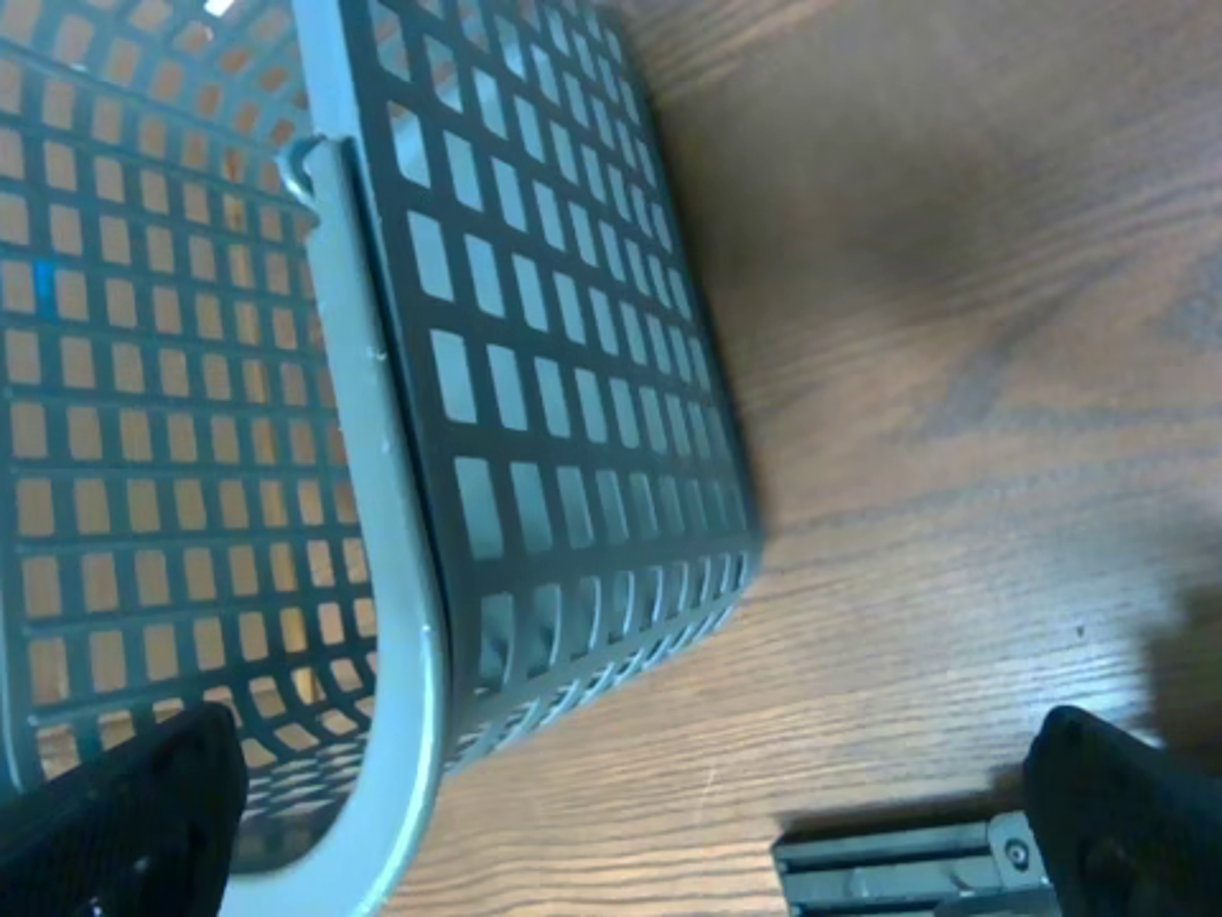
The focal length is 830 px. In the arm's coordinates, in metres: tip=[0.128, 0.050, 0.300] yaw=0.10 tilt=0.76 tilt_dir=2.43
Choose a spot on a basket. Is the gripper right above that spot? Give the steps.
Basket: pixel (329, 482)
Where the gripper would land: (1019, 584)
Offset right in the image ≈ -0.315 m
Offset up in the image ≈ 0.043 m
Image right, in the arm's axes = (cos(yaw), sin(yaw)) = (cos(0.10), sin(0.10)) = (0.995, 0.100)
Image up, in the arm's axes = (-sin(yaw), cos(yaw)) = (-0.100, 0.995)
Move = offset right × image right + offset up × image up = -0.315 × (0.995, 0.100) + 0.043 × (-0.100, 0.995) = (-0.318, 0.011) m
Goal = tip + move = (0.128, 0.050) + (-0.318, 0.011) = (-0.190, 0.061) m
Distance to move = √((-0.318)² + 0.011²) = 0.318 m
Lined up (within 0.02 m)? 0.318 ≥ 0.02, so no
